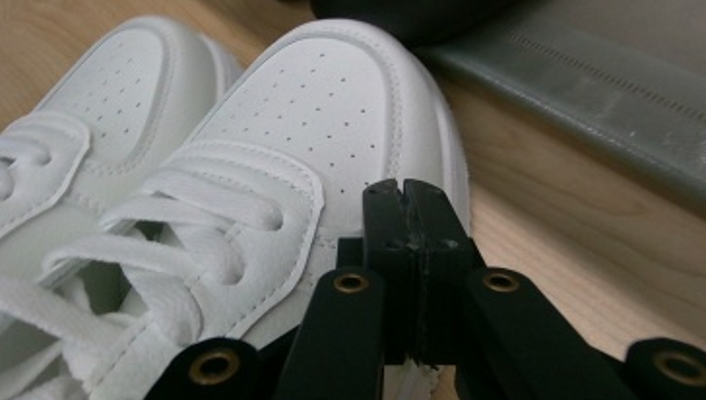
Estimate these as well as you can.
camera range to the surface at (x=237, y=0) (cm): 27
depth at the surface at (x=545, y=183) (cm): 16
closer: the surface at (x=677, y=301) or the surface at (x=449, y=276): surface at (x=449, y=276)
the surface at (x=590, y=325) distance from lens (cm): 13
